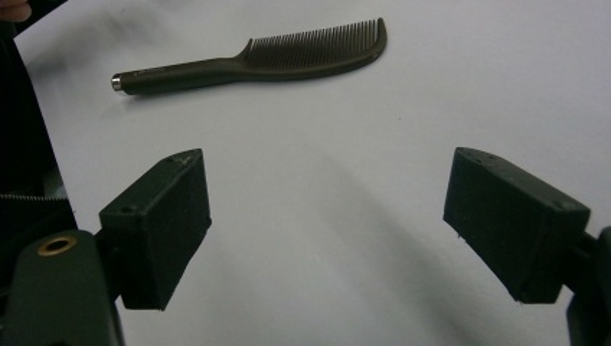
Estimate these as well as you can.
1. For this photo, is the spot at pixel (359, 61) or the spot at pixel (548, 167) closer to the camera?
spot at pixel (548, 167)
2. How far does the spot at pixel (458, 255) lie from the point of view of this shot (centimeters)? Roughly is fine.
13
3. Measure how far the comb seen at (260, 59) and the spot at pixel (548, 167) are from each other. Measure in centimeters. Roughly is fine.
18
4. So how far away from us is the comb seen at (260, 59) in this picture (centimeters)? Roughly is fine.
23
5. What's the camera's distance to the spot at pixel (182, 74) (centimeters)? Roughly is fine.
24
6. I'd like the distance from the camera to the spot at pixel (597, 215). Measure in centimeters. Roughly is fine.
12
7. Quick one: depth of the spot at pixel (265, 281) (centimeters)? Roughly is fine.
14
